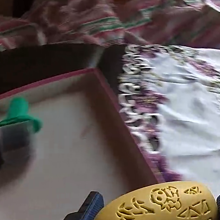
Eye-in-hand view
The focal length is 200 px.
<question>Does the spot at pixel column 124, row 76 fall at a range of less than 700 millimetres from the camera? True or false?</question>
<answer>True</answer>
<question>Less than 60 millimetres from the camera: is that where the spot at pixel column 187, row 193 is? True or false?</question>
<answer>False</answer>
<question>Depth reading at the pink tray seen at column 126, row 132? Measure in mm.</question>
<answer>223 millimetres</answer>
